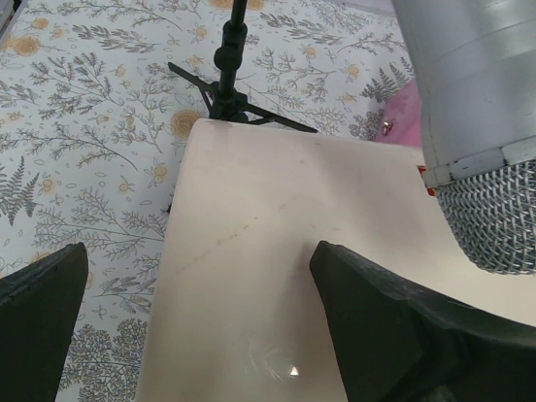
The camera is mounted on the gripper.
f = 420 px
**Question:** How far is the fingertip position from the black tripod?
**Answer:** approx. 27.3 cm

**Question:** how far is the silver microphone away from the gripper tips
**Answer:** approx. 10.2 cm

